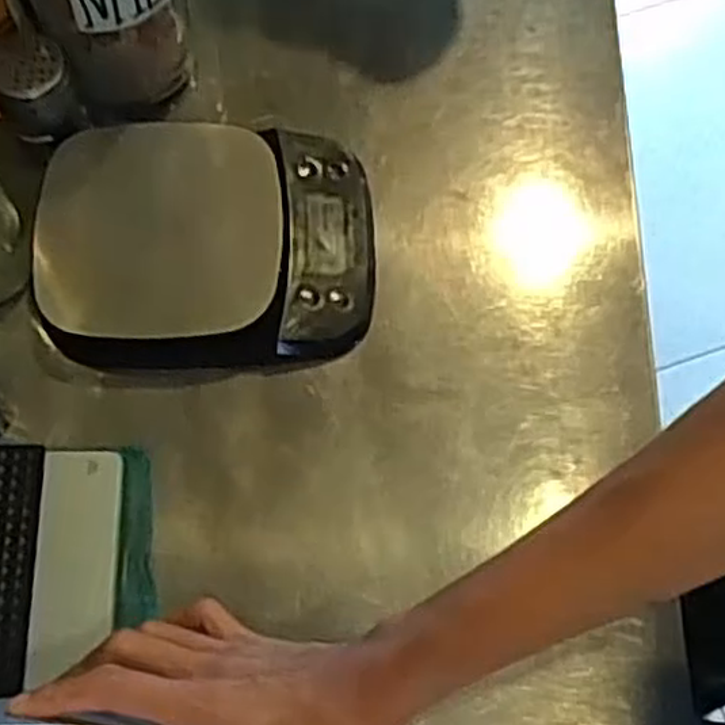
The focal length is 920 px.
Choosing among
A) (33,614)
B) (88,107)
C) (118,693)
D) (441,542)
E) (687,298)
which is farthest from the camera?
(687,298)

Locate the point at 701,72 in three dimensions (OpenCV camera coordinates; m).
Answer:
(0.581, -0.499, 1.615)

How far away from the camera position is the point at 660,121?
1.567m

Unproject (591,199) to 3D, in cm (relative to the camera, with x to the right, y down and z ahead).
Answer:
(14.7, -10.5, 60.0)

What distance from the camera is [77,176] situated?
1.827 ft

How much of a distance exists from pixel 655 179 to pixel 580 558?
1271 mm

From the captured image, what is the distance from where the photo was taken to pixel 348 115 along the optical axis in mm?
610

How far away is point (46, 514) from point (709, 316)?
1.172 m

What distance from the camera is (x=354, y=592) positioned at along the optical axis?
0.512m

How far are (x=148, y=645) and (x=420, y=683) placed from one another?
130mm

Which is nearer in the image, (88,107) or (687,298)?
(88,107)

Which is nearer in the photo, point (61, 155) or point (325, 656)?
point (325, 656)

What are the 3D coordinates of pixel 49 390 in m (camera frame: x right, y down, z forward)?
(-0.187, 0.017, 0.539)

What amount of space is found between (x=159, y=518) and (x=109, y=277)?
0.489 ft

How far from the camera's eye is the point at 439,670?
0.388 metres

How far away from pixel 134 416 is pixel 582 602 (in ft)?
0.919

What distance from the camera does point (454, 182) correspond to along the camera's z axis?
601mm

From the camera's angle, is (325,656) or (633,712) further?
(633,712)

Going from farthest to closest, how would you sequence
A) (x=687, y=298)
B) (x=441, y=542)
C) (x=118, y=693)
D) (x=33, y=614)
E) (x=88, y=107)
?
(x=687, y=298)
(x=88, y=107)
(x=441, y=542)
(x=33, y=614)
(x=118, y=693)

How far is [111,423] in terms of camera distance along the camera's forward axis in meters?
0.532

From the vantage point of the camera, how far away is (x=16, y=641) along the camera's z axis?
0.466m

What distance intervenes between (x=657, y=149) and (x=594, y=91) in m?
0.985

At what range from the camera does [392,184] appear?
0.597m
